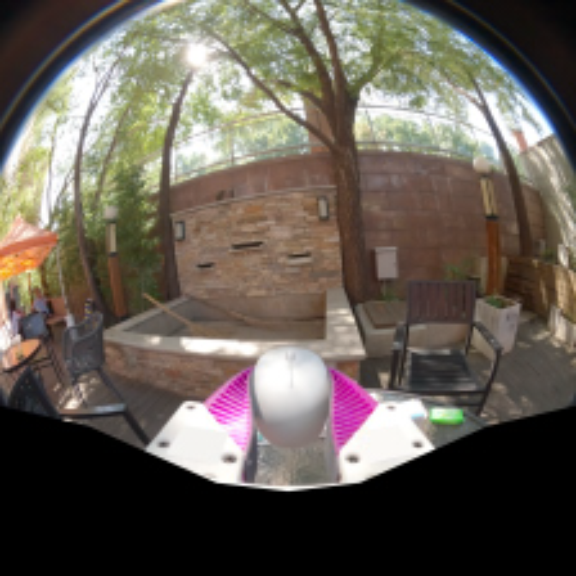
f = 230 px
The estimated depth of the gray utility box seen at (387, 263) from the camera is 297 cm.
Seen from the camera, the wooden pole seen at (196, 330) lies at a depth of 296 cm.
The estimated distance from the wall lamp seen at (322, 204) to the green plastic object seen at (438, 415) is 283 cm.
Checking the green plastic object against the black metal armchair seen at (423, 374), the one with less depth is the green plastic object.
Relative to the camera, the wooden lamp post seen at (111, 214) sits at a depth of 246 cm.
